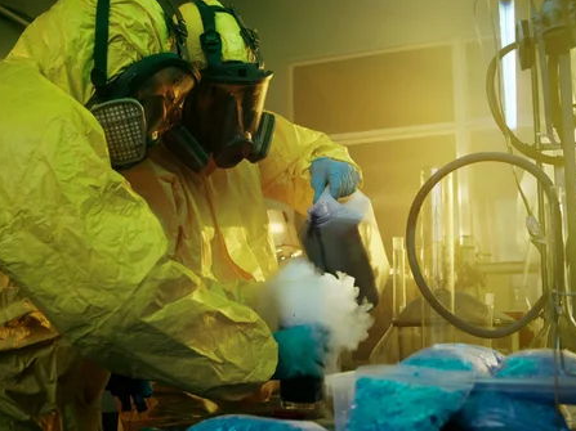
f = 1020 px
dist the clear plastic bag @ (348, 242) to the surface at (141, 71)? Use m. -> approximately 0.541 m
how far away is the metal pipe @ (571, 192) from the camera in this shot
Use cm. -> approximately 169.2 cm
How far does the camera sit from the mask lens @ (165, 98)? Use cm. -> approximately 195.3 cm
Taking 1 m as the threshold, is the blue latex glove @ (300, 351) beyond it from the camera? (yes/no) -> yes
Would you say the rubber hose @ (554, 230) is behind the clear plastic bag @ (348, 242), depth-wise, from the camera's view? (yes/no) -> no
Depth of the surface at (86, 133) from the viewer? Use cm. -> approximately 176.2 cm
